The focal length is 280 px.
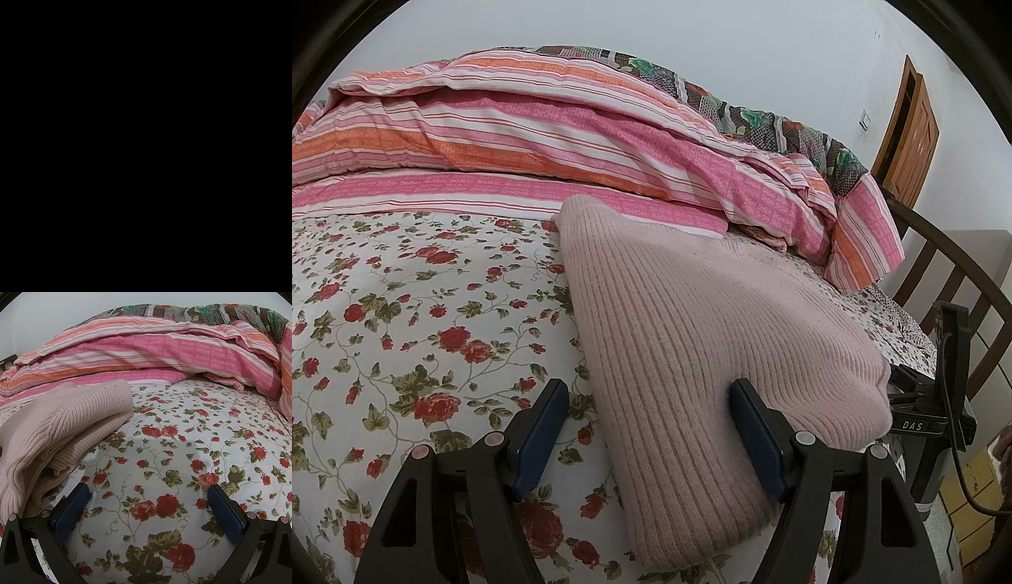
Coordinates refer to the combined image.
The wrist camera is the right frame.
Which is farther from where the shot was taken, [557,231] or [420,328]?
[557,231]

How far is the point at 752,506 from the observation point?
0.072 metres

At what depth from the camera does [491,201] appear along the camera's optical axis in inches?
10.26

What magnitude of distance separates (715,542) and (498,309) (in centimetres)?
16.3

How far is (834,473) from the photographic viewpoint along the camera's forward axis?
0.190 feet

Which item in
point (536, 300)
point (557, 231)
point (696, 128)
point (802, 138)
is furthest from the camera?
point (802, 138)

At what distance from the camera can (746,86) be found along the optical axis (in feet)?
1.636

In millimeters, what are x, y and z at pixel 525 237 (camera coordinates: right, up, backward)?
(-118, 73, -242)

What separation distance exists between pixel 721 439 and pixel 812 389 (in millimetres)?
64

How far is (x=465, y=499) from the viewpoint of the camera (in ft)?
0.208

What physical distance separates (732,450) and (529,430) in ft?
0.236

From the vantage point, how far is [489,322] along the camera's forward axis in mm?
141

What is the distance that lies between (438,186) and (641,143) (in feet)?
0.924

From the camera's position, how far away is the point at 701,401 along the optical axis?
4.04 inches

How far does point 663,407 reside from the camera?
98mm

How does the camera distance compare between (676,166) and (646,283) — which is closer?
(646,283)

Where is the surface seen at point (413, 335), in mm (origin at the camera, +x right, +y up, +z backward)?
(-126, -12, -109)
